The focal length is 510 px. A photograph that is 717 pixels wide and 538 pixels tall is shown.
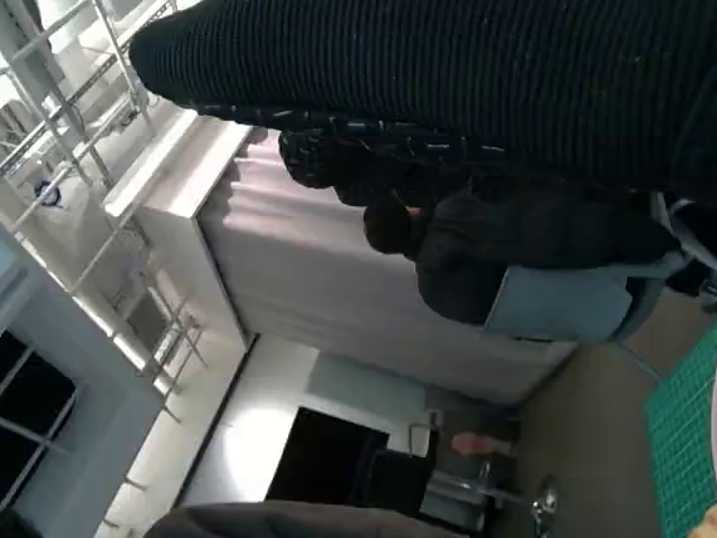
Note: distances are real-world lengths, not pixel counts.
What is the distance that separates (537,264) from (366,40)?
3.661 ft

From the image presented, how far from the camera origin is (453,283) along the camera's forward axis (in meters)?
1.17

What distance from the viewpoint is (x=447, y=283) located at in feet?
3.85

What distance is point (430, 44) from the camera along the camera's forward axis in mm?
58

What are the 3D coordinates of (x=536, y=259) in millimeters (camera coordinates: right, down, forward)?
(388, -21, 1099)

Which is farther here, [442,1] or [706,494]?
[706,494]

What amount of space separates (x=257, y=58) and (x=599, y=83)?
4.3 centimetres

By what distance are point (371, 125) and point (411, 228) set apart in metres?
1.22

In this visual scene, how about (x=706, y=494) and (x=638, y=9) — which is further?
(x=706, y=494)

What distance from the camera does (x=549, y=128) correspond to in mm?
57

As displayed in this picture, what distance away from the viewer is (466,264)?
115.0cm

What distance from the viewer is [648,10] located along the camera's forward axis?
0.163ft

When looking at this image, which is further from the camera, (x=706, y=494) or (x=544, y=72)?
(x=706, y=494)

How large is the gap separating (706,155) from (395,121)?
1.36 inches

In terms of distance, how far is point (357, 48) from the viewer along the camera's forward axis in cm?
6.1

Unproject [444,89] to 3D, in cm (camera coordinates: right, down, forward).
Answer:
(1.0, -2.1, 5.9)

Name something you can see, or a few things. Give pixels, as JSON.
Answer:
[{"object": "seated person", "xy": [527, 243]}]

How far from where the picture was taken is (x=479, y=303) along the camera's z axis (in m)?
1.19
